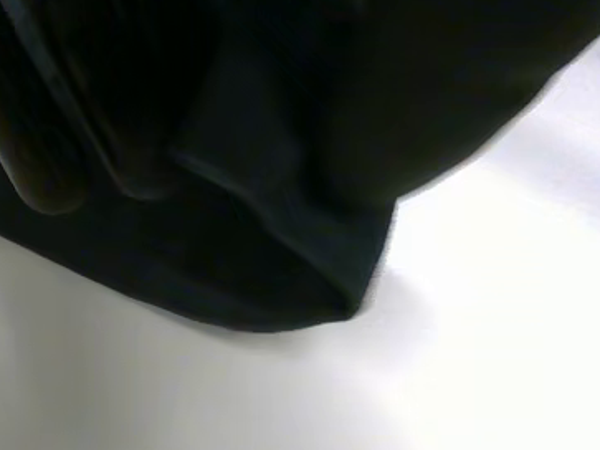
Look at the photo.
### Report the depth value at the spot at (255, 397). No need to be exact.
17cm.

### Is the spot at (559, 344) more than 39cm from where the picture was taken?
Nope.

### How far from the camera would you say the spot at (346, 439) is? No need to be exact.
17cm.

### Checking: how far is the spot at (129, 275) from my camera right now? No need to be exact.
17cm.

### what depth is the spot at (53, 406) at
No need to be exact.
16cm.

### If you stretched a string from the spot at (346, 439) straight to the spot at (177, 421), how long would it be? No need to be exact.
4cm.

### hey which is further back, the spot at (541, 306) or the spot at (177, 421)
The spot at (541, 306).

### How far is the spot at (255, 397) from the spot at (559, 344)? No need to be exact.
8cm.

